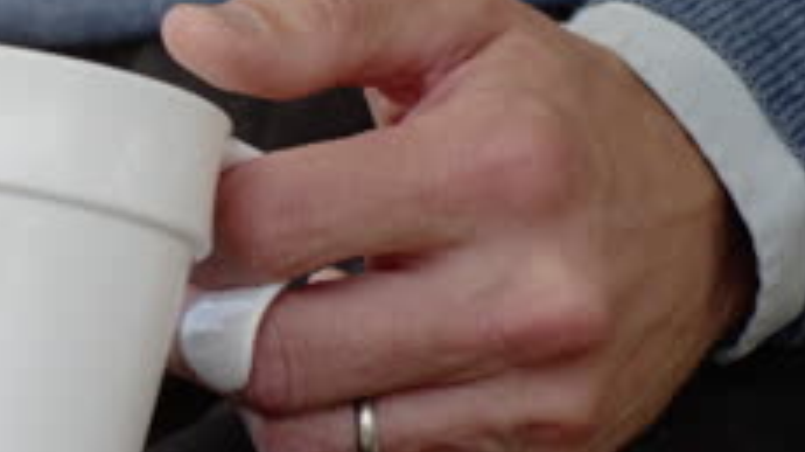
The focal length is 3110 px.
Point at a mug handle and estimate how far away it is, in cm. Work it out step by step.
Location: (225, 317)
Endpoints: (215, 390), (243, 141)
Size in pixels = sqrt((243 - 215)^2 + (390 - 141)^2) = 251 px
True size: about 4.6 cm
Depth = focal length * true size / size in pixels = 3110 * 4.6 / 251 = 57.0 cm
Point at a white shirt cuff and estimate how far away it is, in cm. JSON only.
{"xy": [726, 152], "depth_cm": 60.3}
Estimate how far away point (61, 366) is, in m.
0.54
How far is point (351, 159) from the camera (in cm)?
57.5
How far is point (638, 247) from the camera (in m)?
0.59
